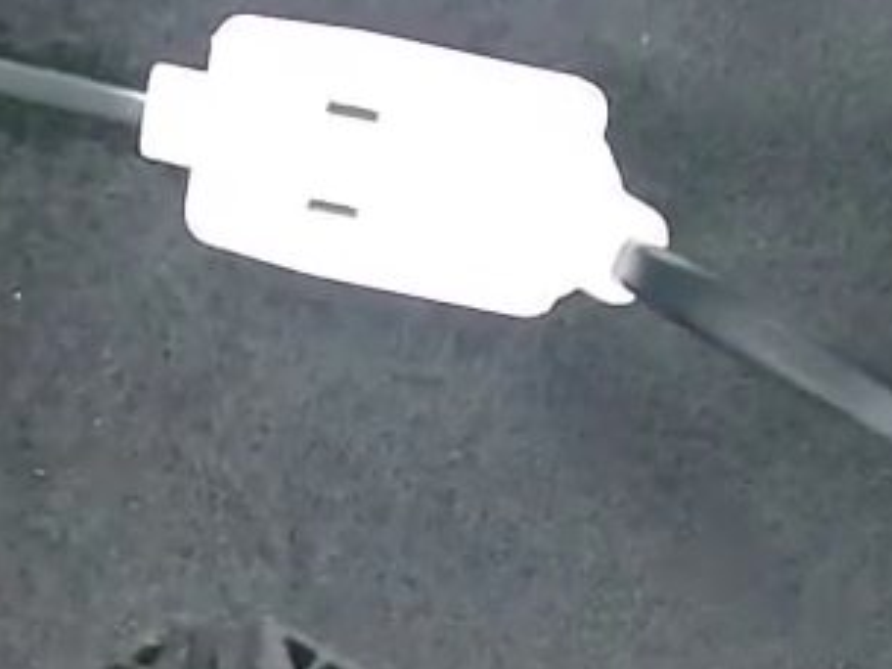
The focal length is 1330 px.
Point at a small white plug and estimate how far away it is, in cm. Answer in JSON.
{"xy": [406, 168], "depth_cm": 16.2}
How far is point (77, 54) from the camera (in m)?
0.176
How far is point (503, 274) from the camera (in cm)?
16.6
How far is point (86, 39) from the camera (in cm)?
17.5
